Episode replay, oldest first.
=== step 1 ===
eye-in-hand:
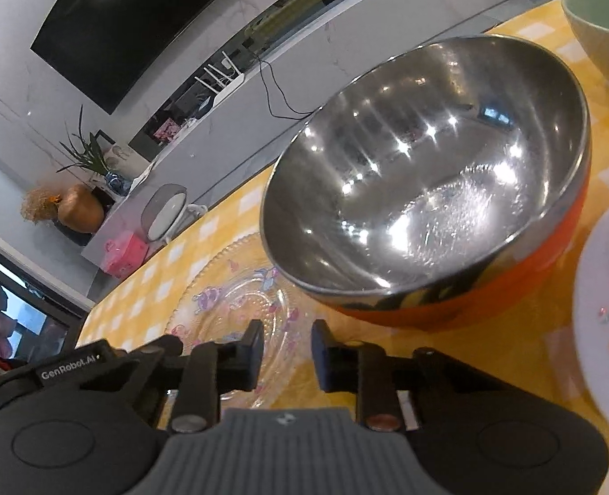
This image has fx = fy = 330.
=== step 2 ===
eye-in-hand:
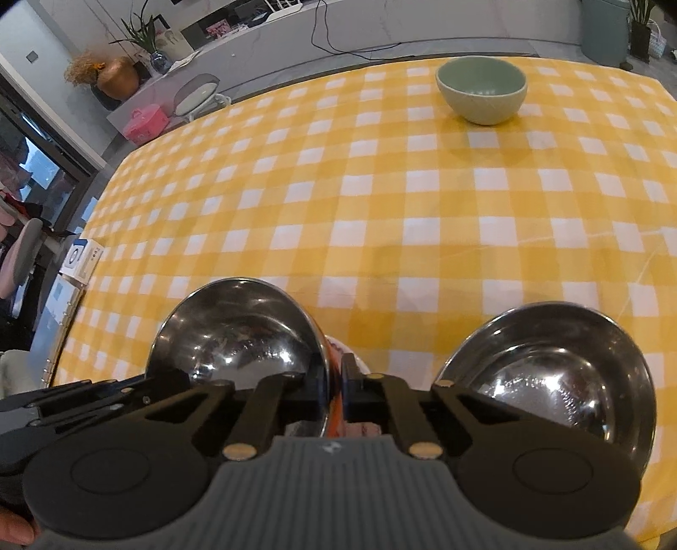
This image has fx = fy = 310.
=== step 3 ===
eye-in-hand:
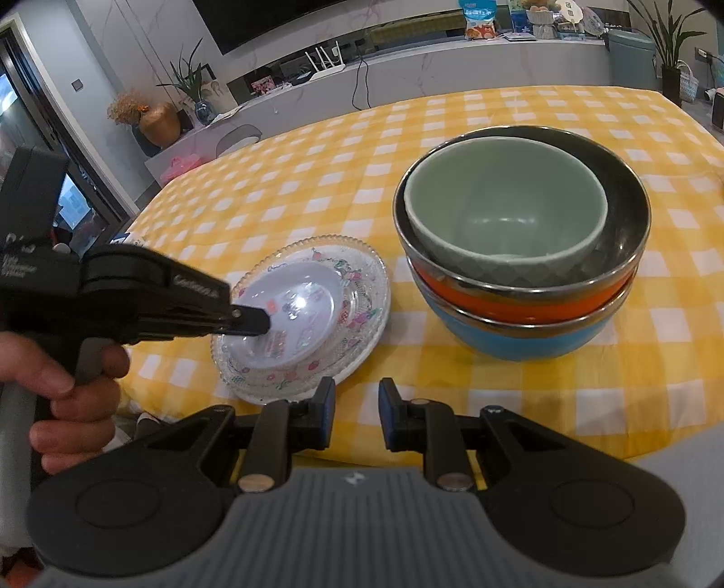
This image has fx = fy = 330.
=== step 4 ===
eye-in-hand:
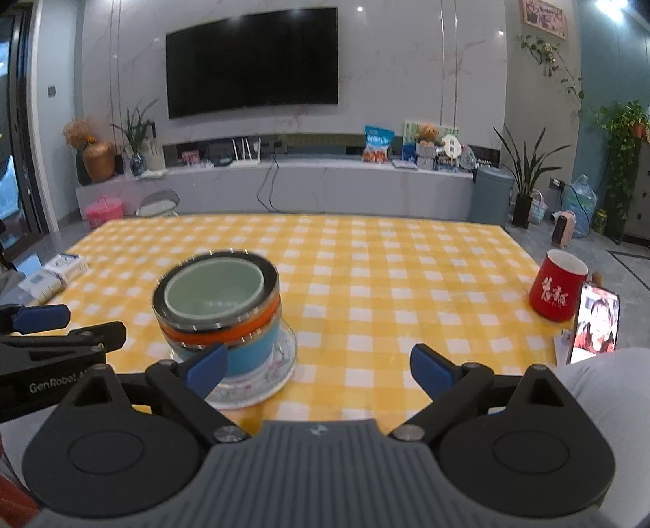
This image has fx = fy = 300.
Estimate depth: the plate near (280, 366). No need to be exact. 313 mm from the camera.
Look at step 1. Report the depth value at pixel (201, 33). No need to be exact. Depth: 1293 mm.
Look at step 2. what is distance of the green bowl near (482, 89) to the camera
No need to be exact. Depth: 271 mm.
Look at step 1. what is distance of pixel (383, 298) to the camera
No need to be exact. I'd say 72 mm.
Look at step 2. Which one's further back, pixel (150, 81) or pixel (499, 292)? Pixel (150, 81) is the more distant one.
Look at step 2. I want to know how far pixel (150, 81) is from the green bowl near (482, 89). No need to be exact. It comes to 2217 mm.
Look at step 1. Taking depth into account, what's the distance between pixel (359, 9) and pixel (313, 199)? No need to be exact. Best guess: 1320 mm.
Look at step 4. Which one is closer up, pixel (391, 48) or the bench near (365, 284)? The nearer one is the bench near (365, 284).
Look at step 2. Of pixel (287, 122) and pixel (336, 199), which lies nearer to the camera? Pixel (336, 199) is closer to the camera.
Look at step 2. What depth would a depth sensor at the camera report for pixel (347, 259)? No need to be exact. Estimated at 259 mm.
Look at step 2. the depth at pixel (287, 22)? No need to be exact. I'd say 1142 mm.
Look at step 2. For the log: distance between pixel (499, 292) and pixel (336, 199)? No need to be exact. Approximately 170 mm.
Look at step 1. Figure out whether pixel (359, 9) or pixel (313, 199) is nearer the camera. Pixel (313, 199) is the nearer one.
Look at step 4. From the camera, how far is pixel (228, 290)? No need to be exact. That's 303 mm.
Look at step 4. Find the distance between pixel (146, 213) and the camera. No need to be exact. Maybe 1472 mm.
